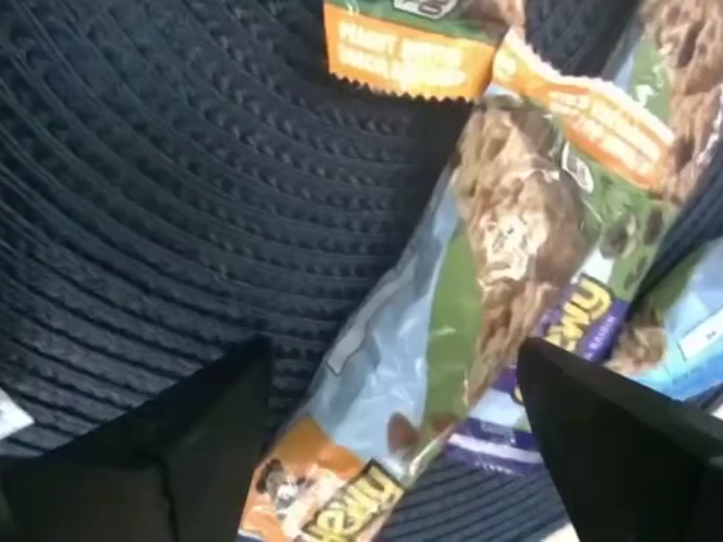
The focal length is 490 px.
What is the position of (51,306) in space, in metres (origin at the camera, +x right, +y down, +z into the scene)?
(-0.059, 0.007, 0.092)

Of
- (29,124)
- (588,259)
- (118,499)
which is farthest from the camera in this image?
(588,259)

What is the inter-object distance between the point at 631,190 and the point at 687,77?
0.025 m

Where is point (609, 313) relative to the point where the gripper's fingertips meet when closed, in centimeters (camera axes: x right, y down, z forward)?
(4.9, -0.9, 0.5)

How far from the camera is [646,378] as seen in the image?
0.122 metres

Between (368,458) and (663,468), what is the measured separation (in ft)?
0.177

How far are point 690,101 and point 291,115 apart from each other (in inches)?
3.27

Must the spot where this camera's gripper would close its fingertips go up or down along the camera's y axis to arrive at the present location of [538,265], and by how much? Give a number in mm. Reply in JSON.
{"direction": "up", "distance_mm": 20}

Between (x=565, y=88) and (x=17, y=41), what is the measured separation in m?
0.097

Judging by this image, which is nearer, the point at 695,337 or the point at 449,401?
the point at 449,401

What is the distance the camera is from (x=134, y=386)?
0.337 ft

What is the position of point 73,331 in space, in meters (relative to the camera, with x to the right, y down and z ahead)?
(-0.057, 0.012, 0.095)

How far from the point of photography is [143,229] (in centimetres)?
9.4

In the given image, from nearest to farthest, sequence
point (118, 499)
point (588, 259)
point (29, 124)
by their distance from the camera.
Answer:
point (118, 499) → point (29, 124) → point (588, 259)

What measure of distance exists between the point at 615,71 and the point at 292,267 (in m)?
0.077

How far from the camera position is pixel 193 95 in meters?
0.090

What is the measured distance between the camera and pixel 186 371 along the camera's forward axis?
10.5 centimetres

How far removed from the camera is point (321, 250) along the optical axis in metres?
0.106

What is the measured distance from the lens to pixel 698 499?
6.0 centimetres

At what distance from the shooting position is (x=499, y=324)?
9.8 centimetres

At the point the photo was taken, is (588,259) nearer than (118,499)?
No

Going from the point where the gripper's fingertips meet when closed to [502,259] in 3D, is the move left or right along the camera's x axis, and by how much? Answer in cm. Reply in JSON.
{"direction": "right", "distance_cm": 1.9}

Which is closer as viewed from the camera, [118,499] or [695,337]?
[118,499]

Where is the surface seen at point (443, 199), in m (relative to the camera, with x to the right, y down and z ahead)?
(0.016, -0.014, 0.094)

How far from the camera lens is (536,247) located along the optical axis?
96mm

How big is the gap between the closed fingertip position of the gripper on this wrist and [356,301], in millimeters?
15

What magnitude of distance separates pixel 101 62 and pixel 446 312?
0.251 feet
